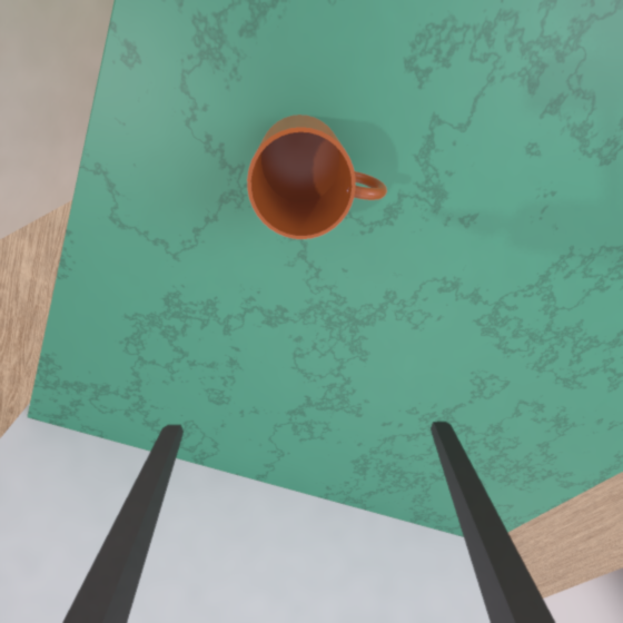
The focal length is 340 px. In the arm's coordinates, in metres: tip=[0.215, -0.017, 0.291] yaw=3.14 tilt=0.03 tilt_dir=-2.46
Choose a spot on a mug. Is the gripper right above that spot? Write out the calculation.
Mug: at (305, 179)
Spot straight below the gripper: (300, 185)
Error right in the picture ~ 0.006 m
Error up in the picture ~ 0.005 m
Picture right, in the arm's axes = (cos(yaw), sin(yaw)) = (cos(3.14), sin(3.14)) = (-1.000, 0.002)
Picture up, in the arm's axes = (-sin(yaw), cos(yaw)) = (-0.002, -1.000)
Move = error right * picture right + error up * picture up = 0.006 * (-1.000, 0.002) + 0.005 * (-0.002, -1.000) = (-0.006, -0.005) m
New position = tip + move = (0.215, -0.017) + (-0.006, -0.005) = (0.209, -0.022) m
Distance to move = sqrt((-0.006)**2 + (-0.005)**2) = 0.008 m
Lined up (within 0.02 m)? 0.008 < 0.02, so yes
